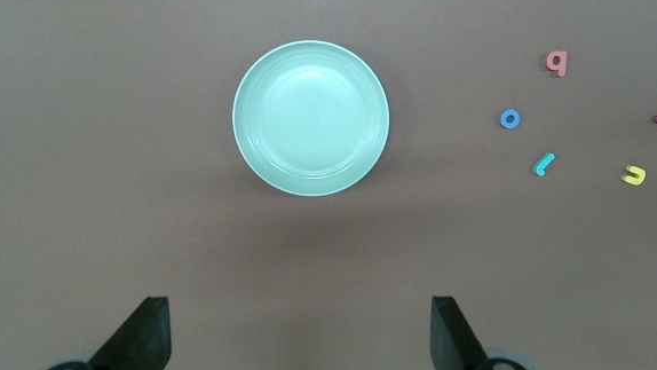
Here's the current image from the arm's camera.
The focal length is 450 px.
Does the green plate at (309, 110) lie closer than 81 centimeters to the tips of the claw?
yes

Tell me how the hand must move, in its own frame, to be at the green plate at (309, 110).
left: 1.7 centimeters, up: 6.3 centimeters and forward: 42.0 centimeters

